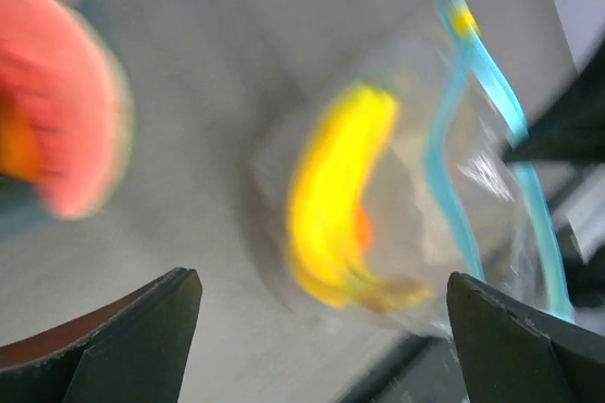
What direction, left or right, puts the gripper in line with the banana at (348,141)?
right
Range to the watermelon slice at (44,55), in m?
about 0.239 m
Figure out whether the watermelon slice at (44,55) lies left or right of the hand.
left
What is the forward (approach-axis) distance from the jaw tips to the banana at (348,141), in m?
about 0.175 m
